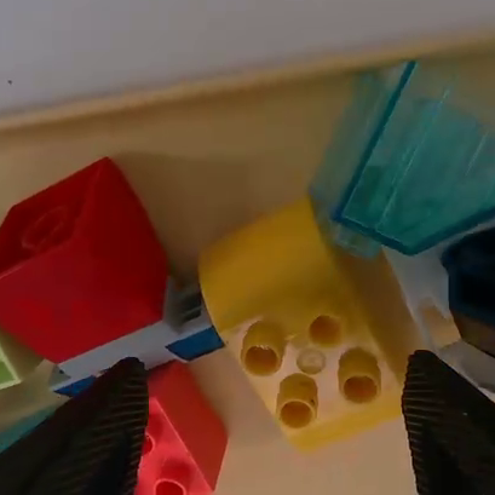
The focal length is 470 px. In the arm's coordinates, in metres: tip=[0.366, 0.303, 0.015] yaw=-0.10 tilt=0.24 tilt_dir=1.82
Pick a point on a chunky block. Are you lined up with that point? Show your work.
Chunky block: at (76, 271)
Spot straight below the gripper: (282, 345)
Offset right in the picture ≈ -0.043 m
Offset up in the picture ≈ 0.020 m
Picture right, in the arm's axes = (cos(yaw), sin(yaw)) = (cos(-0.10), sin(-0.10)) = (0.995, -0.100)
Picture up, in the arm's axes = (-sin(yaw), cos(yaw)) = (0.100, 0.995)
Move = offset right × picture right + offset up × picture up = -0.043 × (0.995, -0.100) + 0.020 × (0.100, 0.995) = (-0.041, 0.024) m
Goal = tip + move = (0.366, 0.303) + (-0.041, 0.024) = (0.325, 0.327) m
Distance to move = √((-0.041)² + 0.024²) = 0.048 m
Lined up (within 0.02 m)? 0.048 ≥ 0.02, so no
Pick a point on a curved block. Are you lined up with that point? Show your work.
Curved block: at (264, 265)
Spot straight below the gripper: (282, 345)
Offset right in the picture ≈ -0.005 m
Offset up in the picture ≈ 0.018 m
Picture right, in the arm's axes = (cos(yaw), sin(yaw)) = (cos(-0.10), sin(-0.10)) = (0.995, -0.100)
Picture up, in the arm's axes = (-sin(yaw), cos(yaw)) = (0.100, 0.995)
Move = offset right × picture right + offset up × picture up = -0.005 × (0.995, -0.100) + 0.018 × (0.100, 0.995) = (-0.003, 0.018) m
Goal = tip + move = (0.366, 0.303) + (-0.003, 0.018) = (0.363, 0.321) m
Distance to move = √((-0.003)² + 0.018²) = 0.018 m
Lined up (within 0.02 m)? 0.018 < 0.02, so yes
